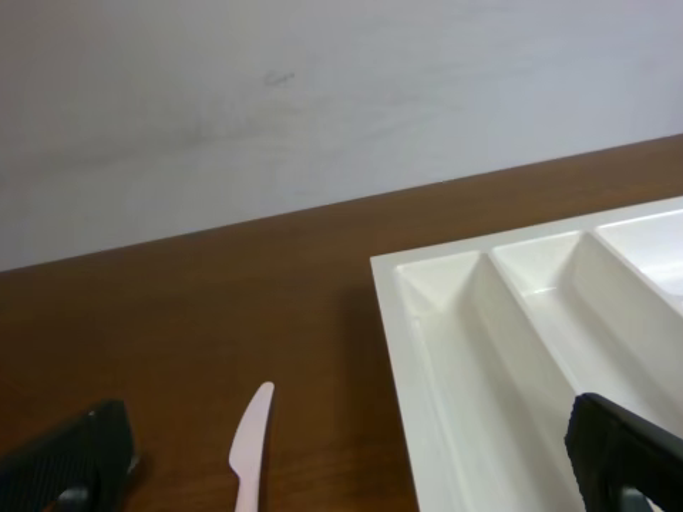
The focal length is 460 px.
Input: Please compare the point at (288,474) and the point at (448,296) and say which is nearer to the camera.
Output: The point at (288,474)
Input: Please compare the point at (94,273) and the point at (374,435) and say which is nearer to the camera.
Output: The point at (374,435)
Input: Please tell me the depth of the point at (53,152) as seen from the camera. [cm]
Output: 58.4 cm
